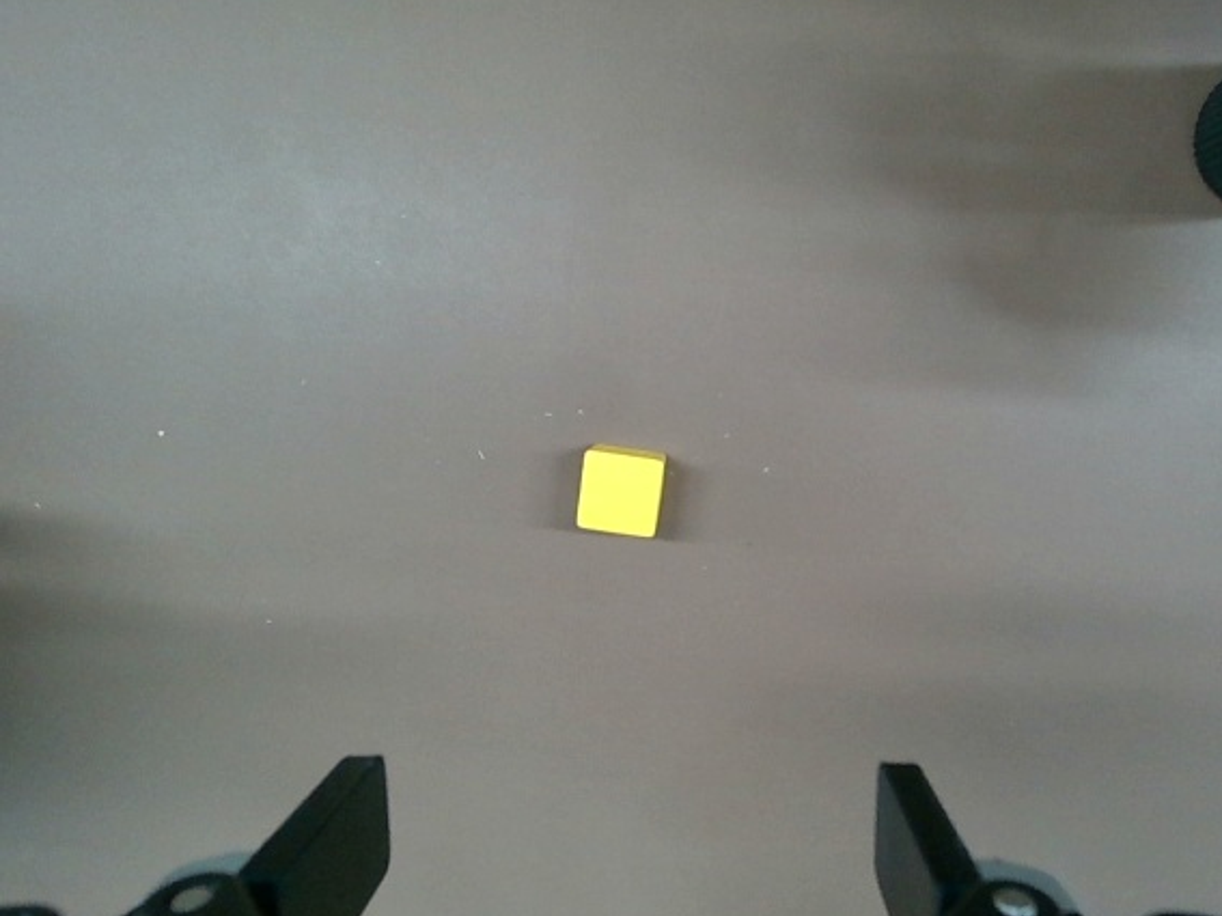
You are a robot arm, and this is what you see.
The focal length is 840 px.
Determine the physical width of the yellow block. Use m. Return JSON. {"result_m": 0.051}
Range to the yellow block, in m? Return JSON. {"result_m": 0.517}
